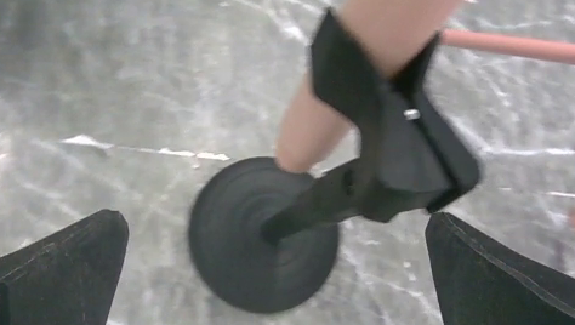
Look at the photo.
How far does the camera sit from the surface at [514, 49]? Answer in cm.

36.8 cm

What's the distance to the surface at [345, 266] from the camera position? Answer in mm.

393 mm

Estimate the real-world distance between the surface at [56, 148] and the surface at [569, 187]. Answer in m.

0.426 m

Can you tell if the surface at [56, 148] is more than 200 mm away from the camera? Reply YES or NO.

YES

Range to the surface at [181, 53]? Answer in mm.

398 mm

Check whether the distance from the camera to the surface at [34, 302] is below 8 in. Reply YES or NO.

YES

